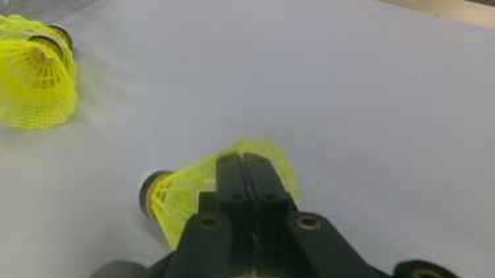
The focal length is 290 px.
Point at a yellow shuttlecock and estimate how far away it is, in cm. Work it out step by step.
Location: (17, 67)
Endpoints: (6, 123), (34, 21)
Apparent span = √((34 − 6)² + (123 − 21)²) = 106 px
Actual span ≈ 7.4 cm
Distance = focal length × actual span ÷ apparent span = 290 × 7.4 ÷ 106 = 20.2 cm
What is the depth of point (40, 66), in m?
0.224
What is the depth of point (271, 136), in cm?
19.4
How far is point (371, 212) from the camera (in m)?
0.157
